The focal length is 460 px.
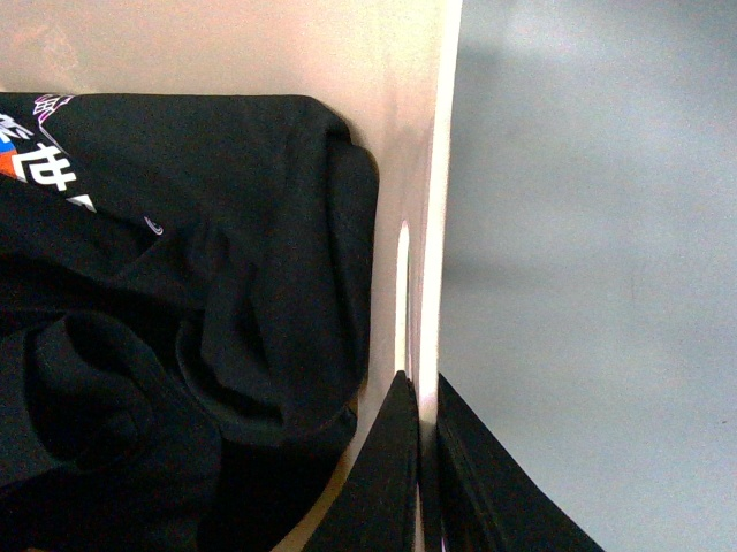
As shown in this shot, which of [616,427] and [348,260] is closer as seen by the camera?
[348,260]

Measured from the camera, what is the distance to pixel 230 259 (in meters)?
0.238

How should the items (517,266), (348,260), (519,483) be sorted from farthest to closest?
(517,266)
(348,260)
(519,483)

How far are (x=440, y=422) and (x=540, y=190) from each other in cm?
28.7

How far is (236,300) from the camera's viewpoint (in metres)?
0.224

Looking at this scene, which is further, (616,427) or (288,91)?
(616,427)

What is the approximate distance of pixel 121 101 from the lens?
0.228 meters

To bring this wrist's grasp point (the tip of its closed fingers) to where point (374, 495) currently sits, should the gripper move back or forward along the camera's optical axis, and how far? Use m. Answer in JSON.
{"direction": "back", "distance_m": 0.034}

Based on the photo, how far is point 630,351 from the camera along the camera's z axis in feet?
1.092

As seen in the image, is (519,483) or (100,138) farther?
(100,138)

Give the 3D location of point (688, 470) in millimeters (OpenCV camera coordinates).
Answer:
(234, 140, 334)

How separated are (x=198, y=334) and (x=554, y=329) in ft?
0.787

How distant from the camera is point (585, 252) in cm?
33.1

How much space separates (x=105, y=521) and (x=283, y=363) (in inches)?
5.25

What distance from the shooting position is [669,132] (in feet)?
1.105

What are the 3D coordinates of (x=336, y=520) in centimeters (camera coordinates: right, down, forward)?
(-0.4, 3.3, 6.3)

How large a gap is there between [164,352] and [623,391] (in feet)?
1.017

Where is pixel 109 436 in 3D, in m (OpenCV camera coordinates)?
(-0.132, 0.079, 0.231)

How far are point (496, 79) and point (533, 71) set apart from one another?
28mm

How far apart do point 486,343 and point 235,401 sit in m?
0.184

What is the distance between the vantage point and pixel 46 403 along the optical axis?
0.683 ft

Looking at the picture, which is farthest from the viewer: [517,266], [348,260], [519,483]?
[517,266]

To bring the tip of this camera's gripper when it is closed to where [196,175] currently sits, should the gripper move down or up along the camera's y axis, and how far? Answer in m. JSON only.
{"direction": "up", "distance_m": 0.075}

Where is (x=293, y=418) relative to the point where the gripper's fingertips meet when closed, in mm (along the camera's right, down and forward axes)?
(-39, 34, 89)

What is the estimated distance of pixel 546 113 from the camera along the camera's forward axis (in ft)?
1.083

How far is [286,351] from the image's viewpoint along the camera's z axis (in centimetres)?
19.2

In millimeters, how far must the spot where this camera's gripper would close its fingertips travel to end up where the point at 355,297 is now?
99
